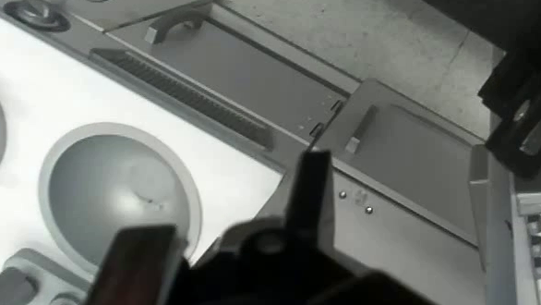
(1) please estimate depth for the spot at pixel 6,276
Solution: 66.4 cm
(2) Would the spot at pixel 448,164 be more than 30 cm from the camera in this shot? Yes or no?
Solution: Yes
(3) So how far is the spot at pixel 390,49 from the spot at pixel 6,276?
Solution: 58.9 cm
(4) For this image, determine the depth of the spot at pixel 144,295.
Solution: 10.6 cm
